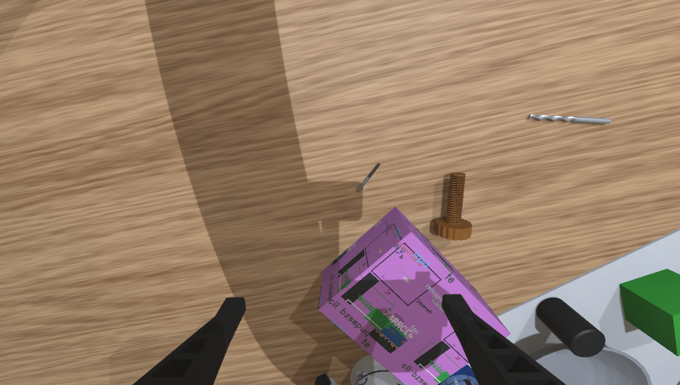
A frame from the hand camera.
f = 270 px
Relative to the camera, the cylinder near column 570, row 327 sits at a depth of 22.5 centimetres.
In this image, the depth of the surface at column 226, row 160 is roughly 22.8 centimetres.
The distance from the camera to the box near column 400, row 301 is 19.7 centimetres.
From the bolt near column 453, row 217 to the surface at column 472, row 163 it is 4.9 centimetres.
Looking through the camera, the bolt near column 453, row 217 is about 22.0 centimetres away.
